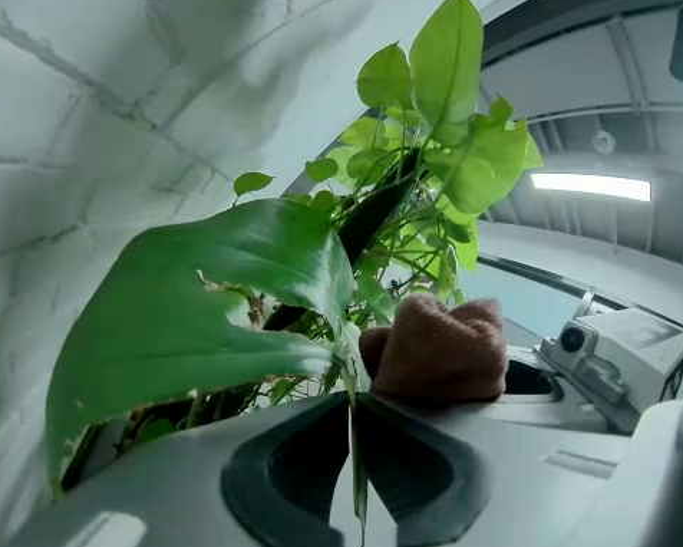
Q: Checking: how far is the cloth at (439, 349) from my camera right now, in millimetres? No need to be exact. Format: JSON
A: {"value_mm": 71}
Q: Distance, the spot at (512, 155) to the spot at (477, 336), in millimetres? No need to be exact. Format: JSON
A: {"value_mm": 227}
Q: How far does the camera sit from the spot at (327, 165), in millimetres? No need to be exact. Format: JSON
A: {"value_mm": 513}
